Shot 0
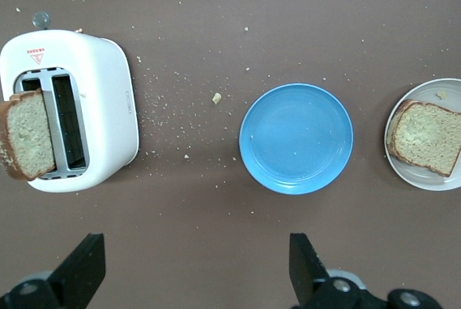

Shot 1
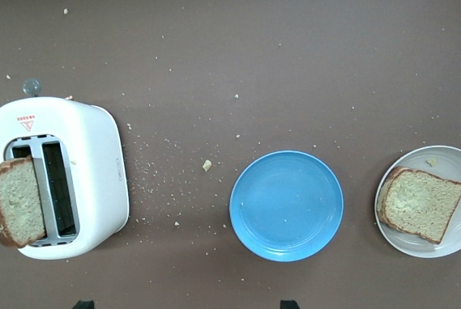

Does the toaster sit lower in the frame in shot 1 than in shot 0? yes
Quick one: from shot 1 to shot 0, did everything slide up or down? up
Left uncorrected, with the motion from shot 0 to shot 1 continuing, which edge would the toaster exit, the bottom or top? bottom
